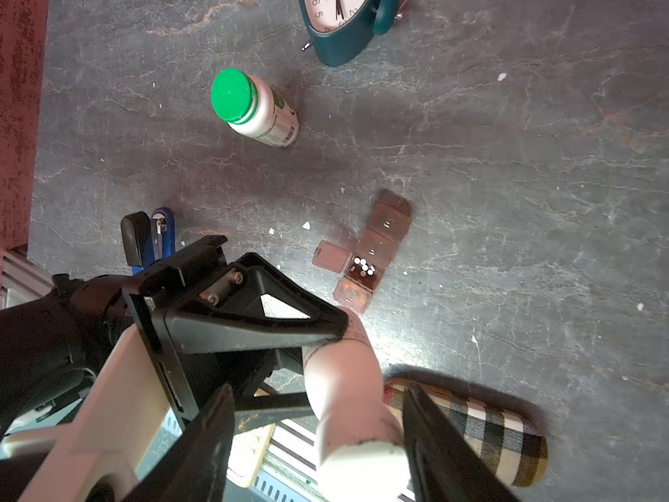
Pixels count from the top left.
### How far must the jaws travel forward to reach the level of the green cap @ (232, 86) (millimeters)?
211

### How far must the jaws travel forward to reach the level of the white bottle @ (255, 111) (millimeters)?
214

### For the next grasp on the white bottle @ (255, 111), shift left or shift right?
left

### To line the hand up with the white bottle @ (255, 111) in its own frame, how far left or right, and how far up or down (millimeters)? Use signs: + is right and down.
(-48, -71)

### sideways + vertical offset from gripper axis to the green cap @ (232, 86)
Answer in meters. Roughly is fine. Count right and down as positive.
(-0.07, -0.09)

